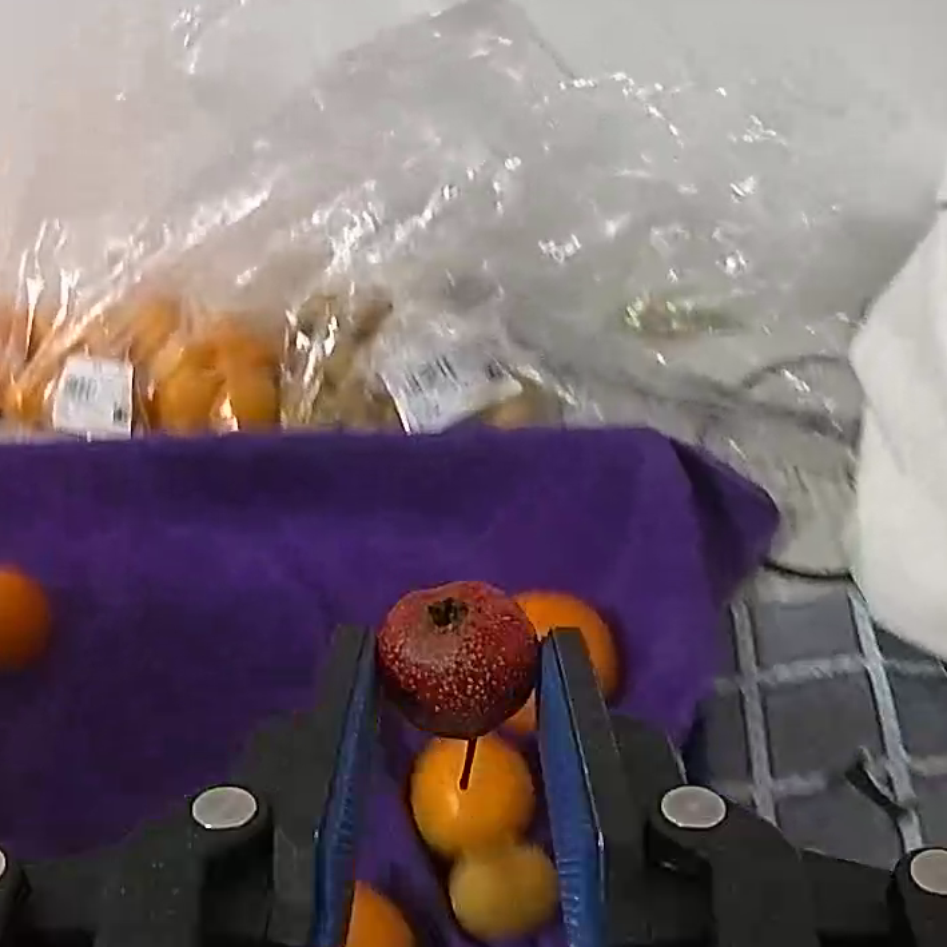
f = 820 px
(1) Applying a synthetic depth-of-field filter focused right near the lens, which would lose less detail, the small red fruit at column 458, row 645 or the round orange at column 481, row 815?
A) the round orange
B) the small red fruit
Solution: B
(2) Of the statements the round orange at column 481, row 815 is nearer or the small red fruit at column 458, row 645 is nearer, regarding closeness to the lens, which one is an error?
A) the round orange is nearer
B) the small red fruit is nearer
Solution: A
